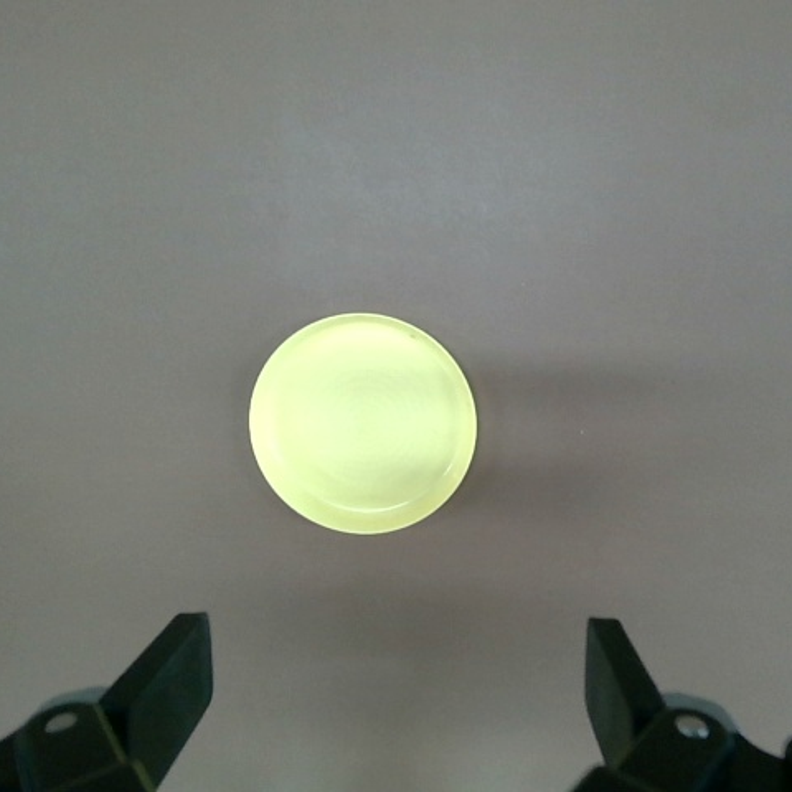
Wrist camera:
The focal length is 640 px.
Prompt: sideways + vertical offset from gripper axis to the yellow plate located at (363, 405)
Response: Left by 2.1 in, up by 0.4 in.

Prompt: How far ahead, along the approach direction, is the yellow plate from the gripper fingers?
Response: Roughly 14.8 in.

